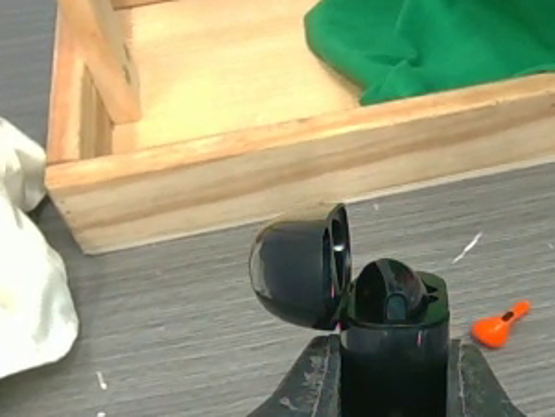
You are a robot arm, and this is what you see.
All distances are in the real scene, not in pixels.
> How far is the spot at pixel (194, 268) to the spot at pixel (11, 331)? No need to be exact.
Best guess: 10 cm.
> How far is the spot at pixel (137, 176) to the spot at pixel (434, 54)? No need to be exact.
Best guess: 20 cm.
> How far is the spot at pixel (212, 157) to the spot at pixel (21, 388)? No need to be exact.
Best guess: 14 cm.
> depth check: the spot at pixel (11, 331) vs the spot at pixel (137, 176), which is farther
Looks like the spot at pixel (137, 176).
